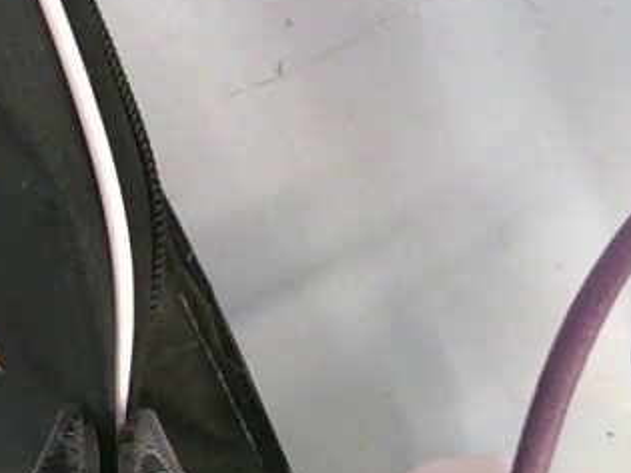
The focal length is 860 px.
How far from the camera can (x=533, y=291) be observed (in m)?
0.42

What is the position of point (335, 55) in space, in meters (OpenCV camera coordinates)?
(0.006, -0.076, 0.386)

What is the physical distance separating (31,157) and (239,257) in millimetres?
222

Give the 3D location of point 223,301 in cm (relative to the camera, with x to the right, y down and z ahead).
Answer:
(-3.8, 2.6, 34.6)

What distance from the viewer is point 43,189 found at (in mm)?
132

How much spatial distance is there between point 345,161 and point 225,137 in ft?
0.18

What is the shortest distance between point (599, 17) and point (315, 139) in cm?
16.7

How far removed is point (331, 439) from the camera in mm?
360

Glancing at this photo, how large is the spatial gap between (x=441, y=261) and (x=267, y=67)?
0.11 meters

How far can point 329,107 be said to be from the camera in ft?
1.25

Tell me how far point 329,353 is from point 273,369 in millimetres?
26

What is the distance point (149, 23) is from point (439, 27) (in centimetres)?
13.6

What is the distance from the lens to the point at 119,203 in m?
0.12

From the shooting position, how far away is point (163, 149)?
34.3 cm

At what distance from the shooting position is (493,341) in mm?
405

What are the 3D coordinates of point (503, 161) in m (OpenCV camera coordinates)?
(0.081, -0.032, 0.420)

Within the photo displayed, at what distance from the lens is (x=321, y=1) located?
386mm

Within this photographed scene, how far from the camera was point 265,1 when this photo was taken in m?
0.37
